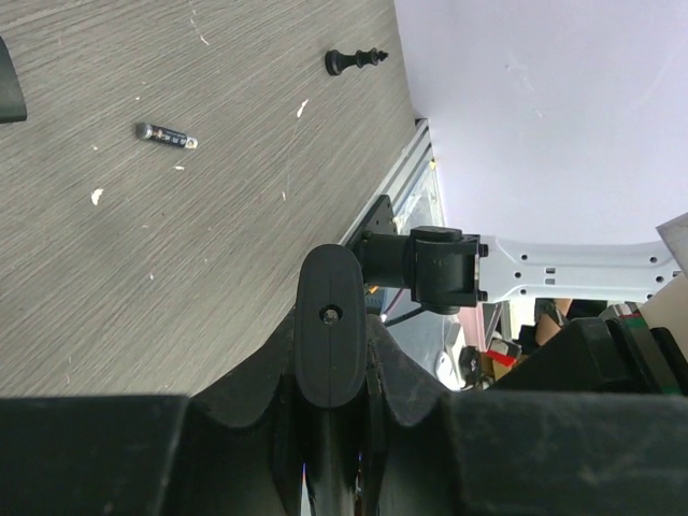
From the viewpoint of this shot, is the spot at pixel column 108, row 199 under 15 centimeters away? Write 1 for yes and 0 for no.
0
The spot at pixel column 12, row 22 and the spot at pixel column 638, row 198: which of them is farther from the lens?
the spot at pixel column 638, row 198
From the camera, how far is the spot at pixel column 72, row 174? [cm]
about 25 centimeters
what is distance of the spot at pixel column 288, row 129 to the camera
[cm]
about 43 centimeters
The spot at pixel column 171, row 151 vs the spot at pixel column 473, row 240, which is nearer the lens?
the spot at pixel column 171, row 151
